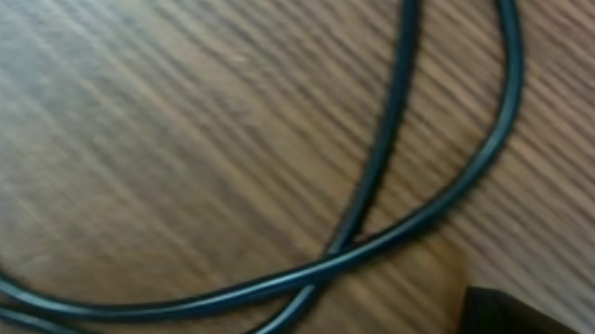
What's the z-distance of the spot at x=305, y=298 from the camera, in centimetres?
10.8
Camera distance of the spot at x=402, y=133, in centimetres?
10.6
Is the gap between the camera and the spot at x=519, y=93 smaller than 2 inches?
no
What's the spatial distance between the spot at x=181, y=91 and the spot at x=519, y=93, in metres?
0.060
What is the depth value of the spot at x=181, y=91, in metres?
0.105
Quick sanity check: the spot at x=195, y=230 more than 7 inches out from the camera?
no
